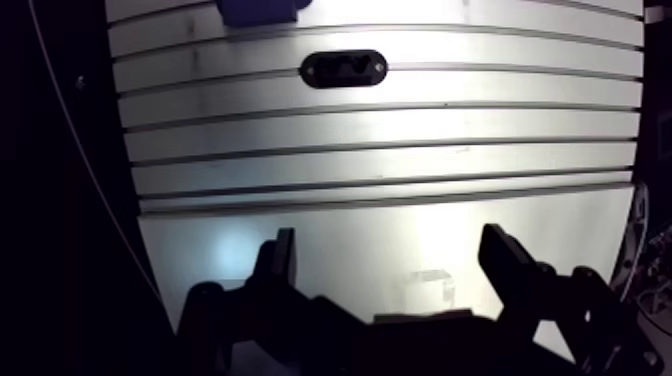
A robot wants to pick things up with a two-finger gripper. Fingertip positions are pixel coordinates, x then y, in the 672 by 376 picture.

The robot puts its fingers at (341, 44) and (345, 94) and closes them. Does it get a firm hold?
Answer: Yes

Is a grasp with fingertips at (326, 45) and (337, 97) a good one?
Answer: Yes

